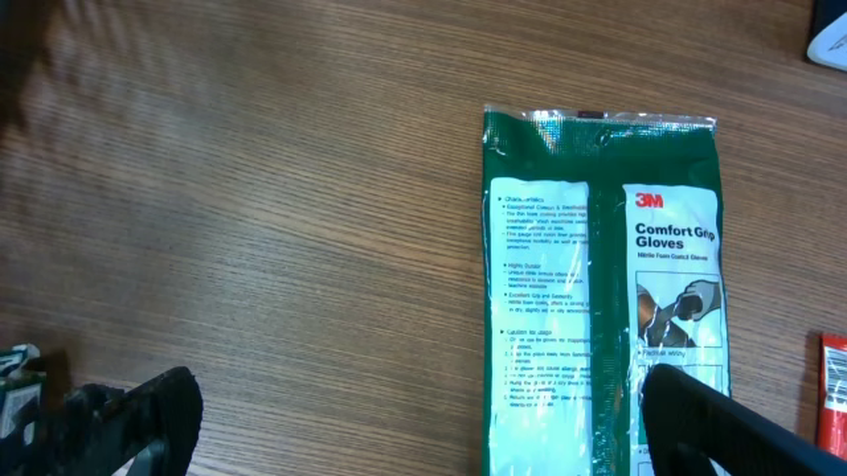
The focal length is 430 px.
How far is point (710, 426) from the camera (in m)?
0.07
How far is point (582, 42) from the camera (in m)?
0.25
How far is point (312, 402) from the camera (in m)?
0.22
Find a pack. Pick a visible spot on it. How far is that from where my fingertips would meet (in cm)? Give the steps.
Where the fingertips would meet: at (419, 390), depth ≈ 9.5 cm
Pack: at (604, 200), depth ≈ 23.3 cm
Ahead = object depth − fingertip depth = 23.3 − 9.5 = 13.8 cm
Right of the fingertips ≈ 9.9 cm
Down from the fingertips ≈ -5.5 cm
Distance = √(ahead² + right² + down²) = √(13.8² + 9.9² + (-5.5)²) = 17.9 cm
